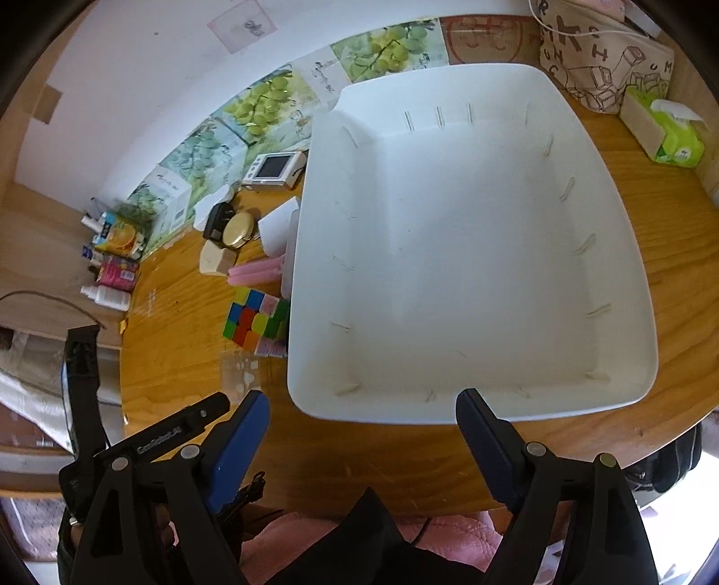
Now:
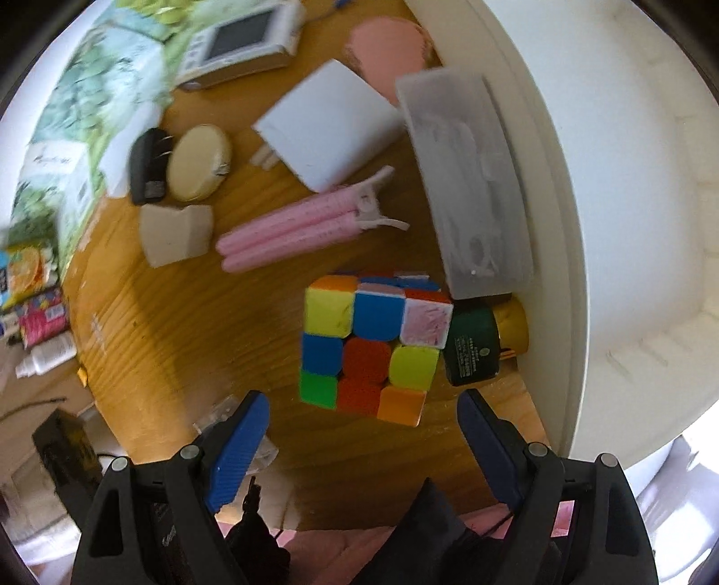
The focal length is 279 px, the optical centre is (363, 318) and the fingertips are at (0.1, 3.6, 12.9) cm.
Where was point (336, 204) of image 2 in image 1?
[272, 263]
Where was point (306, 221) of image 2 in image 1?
[260, 268]
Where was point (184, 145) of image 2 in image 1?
[234, 218]
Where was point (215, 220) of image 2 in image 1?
[236, 259]
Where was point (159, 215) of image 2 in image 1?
[211, 248]
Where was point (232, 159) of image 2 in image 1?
[251, 233]
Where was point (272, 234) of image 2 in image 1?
[249, 269]
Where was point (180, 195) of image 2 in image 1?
[225, 243]
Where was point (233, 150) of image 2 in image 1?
[253, 229]
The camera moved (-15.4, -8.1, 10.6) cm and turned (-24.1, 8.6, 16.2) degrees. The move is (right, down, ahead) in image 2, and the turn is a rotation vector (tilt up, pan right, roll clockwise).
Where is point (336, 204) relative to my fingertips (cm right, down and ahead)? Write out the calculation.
Match in image 1: (272, 263)
Lens distortion: too large to triangulate
Depth ~ 12.0 cm
Right of the camera ~ -1.3 cm
Down from the camera ~ -5.2 cm
From the fingertips = (right, down, depth) - fingertips = (-1.3, -5.2, 12.0) - (0.1, 3.6, 12.9) = (-1.4, -8.8, -0.9) cm
Between the fingers? no
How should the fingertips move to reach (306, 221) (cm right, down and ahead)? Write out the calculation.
Match in image 1: (260, 268)
Lens distortion: too large to triangulate
Depth ~ 12.6 cm
Right of the camera ~ -2.7 cm
Down from the camera ~ -4.6 cm
From the fingertips = (right, down, depth) - fingertips = (-2.7, -4.6, 12.6) - (0.1, 3.6, 12.9) = (-2.8, -8.2, -0.3) cm
Between the fingers? no
